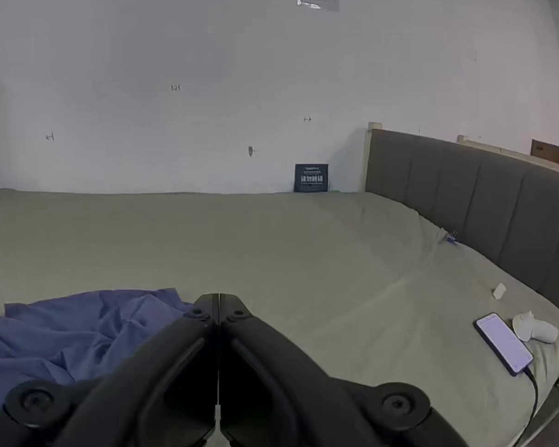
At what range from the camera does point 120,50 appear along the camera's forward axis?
80.9 cm

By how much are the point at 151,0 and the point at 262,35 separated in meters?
0.542

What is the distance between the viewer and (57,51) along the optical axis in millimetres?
698

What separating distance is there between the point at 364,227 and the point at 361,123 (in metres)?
0.684

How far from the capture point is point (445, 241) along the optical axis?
72.8cm

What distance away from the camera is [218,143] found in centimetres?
110.9

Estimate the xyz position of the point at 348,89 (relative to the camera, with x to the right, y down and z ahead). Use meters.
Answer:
(0.374, -0.646, 1.180)

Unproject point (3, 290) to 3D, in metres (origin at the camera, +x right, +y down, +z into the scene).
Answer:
(-0.558, 0.179, 0.329)

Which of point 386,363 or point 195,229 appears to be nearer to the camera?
point 386,363

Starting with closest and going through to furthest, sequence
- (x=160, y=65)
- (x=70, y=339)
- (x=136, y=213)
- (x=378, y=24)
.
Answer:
1. (x=70, y=339)
2. (x=136, y=213)
3. (x=160, y=65)
4. (x=378, y=24)

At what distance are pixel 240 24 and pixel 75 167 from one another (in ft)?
3.383

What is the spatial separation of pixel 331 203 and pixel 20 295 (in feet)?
3.495

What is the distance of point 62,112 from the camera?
32.62 inches

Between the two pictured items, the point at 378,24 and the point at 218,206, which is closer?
the point at 218,206

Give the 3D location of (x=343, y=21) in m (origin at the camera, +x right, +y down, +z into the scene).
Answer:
(0.377, -0.971, 1.033)

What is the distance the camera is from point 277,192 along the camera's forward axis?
1.282 m

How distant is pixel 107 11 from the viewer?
2.313ft

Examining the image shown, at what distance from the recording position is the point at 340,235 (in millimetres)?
794

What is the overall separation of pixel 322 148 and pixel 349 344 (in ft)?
3.341

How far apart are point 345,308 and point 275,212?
1.715 feet

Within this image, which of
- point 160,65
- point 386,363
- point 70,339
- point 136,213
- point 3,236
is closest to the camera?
point 70,339

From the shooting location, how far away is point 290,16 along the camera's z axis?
0.961 m
